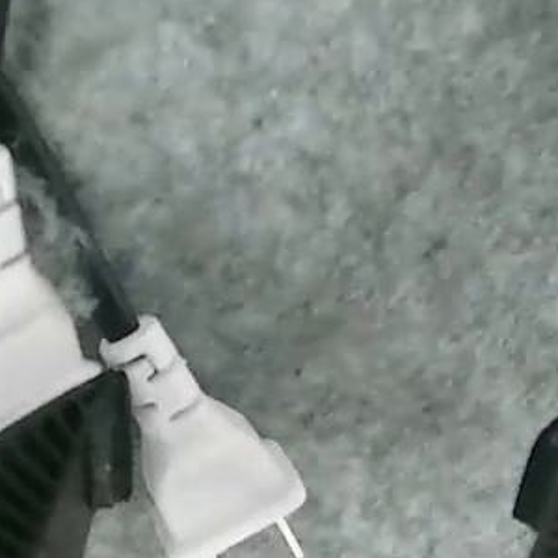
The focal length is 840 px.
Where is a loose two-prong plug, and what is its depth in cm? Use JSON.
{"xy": [211, 478], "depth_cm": 13.4}
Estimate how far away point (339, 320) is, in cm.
14.5
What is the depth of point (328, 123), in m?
0.129
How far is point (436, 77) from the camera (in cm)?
13.1
